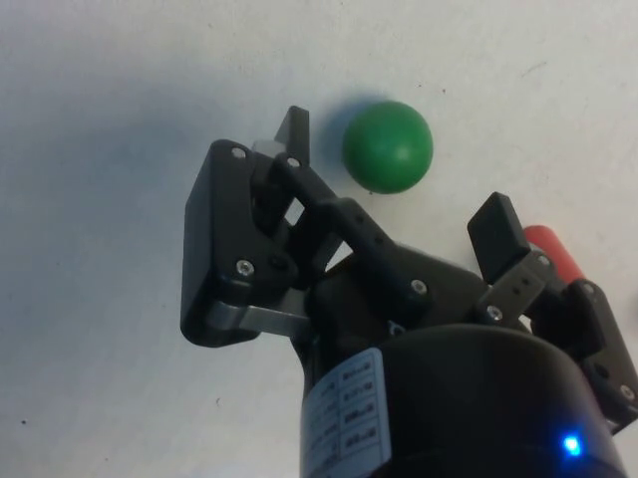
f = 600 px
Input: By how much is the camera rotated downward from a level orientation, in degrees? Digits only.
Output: 54
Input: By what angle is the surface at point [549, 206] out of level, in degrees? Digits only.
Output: 0
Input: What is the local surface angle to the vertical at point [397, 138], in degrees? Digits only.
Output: 56
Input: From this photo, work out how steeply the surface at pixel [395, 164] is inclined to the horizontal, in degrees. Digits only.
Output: 8
